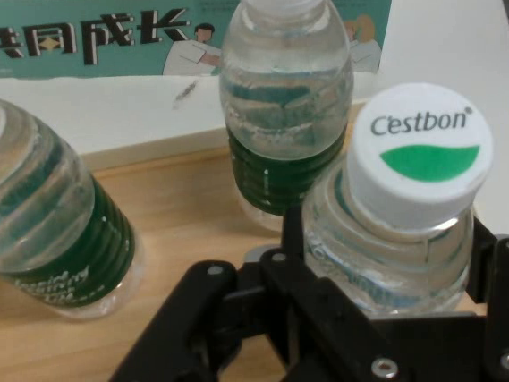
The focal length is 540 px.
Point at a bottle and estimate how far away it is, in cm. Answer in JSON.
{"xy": [286, 73], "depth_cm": 20.5}
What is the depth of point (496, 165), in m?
0.353
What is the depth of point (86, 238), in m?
0.238
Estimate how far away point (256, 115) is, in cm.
22.2
